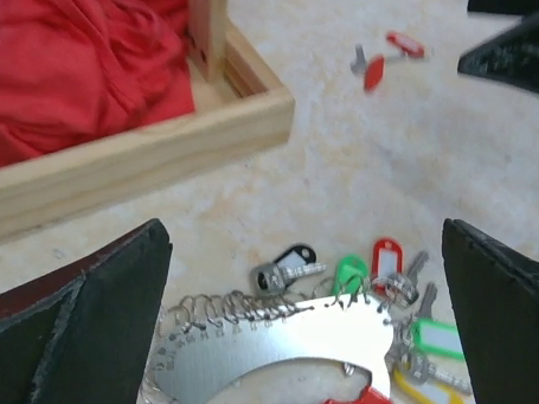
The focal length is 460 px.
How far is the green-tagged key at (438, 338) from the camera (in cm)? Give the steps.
Real span ≈ 2.1 cm
Endpoints: (436, 353), (441, 322)
Span in the image = √((441 - 436)² + (353 - 322)²) = 31 px
Depth = focal length × real span / span in the image = 460 × 2.1 / 31 = 31.2 cm
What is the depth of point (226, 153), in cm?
36.7
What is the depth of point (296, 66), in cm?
47.9
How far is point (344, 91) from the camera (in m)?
0.46
